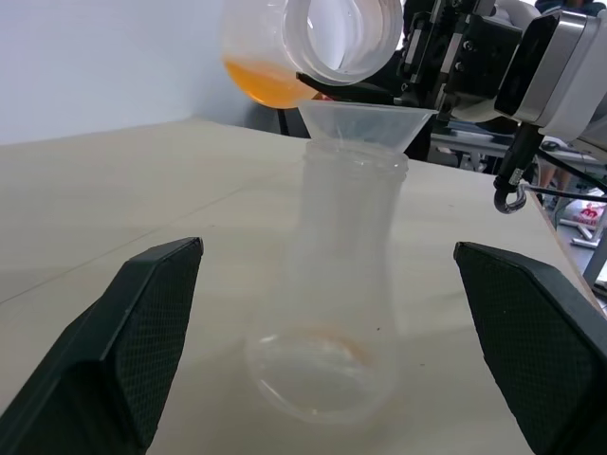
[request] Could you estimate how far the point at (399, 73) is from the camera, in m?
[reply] approx. 0.194m
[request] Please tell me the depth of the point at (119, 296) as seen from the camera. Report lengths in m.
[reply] approx. 0.065m
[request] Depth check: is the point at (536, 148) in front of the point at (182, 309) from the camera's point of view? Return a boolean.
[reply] false
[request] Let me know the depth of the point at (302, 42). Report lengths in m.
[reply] approx. 0.172m
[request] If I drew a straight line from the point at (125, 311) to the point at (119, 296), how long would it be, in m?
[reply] approx. 0.005m
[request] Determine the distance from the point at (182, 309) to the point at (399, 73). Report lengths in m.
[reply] approx. 0.167m
